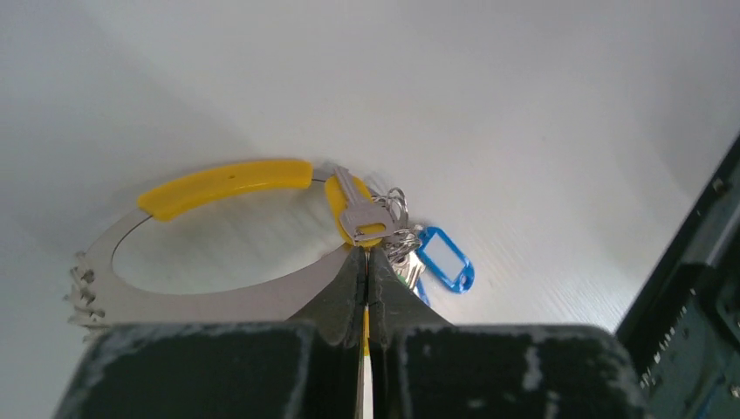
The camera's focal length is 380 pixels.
Operator: The spot at (230, 174) nearer to the lens than the spot at (415, 93)? Reply YES or NO.
Robot: YES.
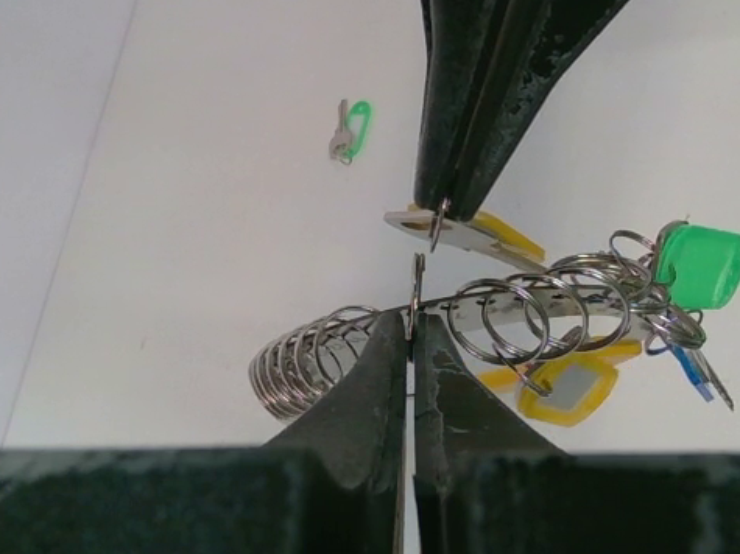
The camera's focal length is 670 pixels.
Operator: The spot at (480, 31) nearer to the lens than the spot at (7, 290)? Reply YES or NO.
Robot: YES.
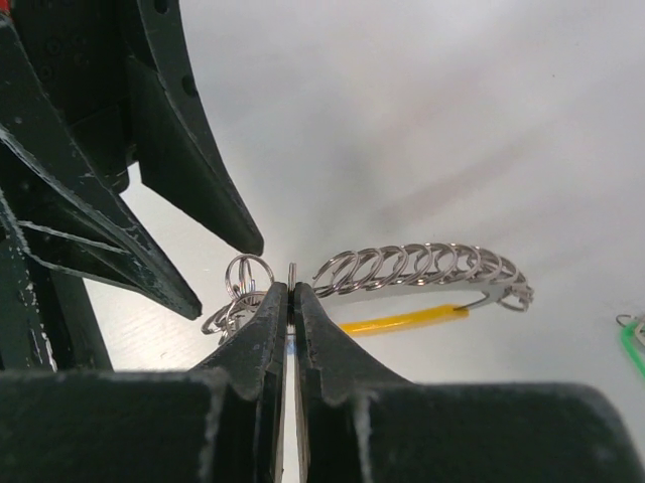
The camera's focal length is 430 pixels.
Operator: The spot at (588, 334) nearer to the lens than the spot at (505, 27)? Reply YES or NO.
Robot: YES.
